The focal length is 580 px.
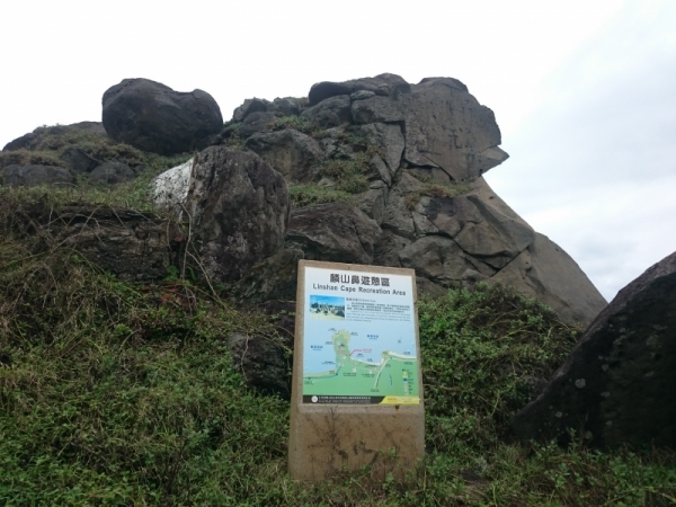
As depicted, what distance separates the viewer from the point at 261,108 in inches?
694

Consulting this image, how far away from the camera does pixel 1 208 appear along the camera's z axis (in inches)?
260

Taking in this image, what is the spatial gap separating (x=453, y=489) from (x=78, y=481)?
2395 millimetres

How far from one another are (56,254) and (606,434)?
5.53 meters

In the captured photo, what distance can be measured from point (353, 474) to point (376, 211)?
8525mm

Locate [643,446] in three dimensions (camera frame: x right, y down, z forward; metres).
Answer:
(2.39, 1.51, 4.57)

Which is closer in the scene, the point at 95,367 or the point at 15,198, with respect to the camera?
the point at 95,367

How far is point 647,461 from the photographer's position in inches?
174

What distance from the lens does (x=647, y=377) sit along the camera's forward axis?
4461 millimetres

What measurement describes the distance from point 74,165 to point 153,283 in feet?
30.7

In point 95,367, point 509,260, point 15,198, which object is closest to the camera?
point 95,367

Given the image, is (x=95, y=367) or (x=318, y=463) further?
(x=95, y=367)

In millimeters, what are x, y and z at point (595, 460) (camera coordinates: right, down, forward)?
(1929, 1549, 4379)

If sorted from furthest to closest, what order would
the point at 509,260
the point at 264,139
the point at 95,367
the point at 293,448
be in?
the point at 264,139 → the point at 509,260 → the point at 95,367 → the point at 293,448

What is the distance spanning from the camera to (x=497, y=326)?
6.97 metres

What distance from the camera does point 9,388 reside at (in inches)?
174

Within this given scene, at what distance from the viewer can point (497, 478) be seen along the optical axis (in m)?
4.26

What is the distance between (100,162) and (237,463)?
12.3 meters

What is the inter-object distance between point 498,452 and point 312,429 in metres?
1.67

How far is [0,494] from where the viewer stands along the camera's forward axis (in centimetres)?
335

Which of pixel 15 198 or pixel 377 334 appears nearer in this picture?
pixel 377 334

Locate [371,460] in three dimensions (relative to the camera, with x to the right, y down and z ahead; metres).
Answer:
(0.24, 1.51, 4.26)

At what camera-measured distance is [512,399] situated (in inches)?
220
